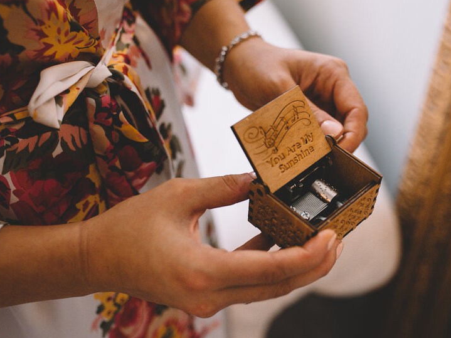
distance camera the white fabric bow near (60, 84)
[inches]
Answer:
12.8 inches.
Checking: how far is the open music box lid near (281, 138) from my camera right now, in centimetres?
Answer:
31.4 centimetres.
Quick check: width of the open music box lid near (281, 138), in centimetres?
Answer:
5.8 centimetres.
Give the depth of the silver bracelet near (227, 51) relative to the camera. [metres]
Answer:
0.435 metres.
